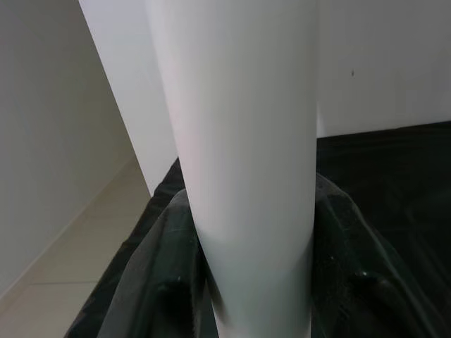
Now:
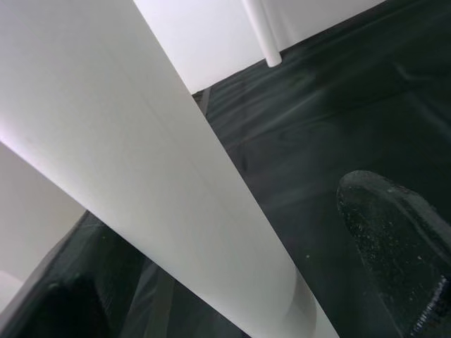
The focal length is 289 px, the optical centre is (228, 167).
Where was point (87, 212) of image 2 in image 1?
on the gripper
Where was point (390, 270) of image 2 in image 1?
on the gripper
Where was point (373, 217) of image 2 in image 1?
on the gripper
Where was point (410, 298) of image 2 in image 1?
on the gripper
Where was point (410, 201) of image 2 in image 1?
on the gripper
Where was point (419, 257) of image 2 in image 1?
on the gripper
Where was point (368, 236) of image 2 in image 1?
on the gripper
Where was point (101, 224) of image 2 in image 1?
on the gripper
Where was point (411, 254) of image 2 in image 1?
on the gripper
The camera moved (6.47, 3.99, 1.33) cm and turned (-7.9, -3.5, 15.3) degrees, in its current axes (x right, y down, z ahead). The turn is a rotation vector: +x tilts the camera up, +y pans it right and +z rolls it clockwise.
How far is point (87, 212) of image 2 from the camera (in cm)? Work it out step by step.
In image 1: it moves with the camera, so can't triangulate
Depth: about 7.4 cm
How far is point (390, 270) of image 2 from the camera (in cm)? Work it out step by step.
In image 1: it moves with the camera, so can't triangulate
Depth: about 7.3 cm
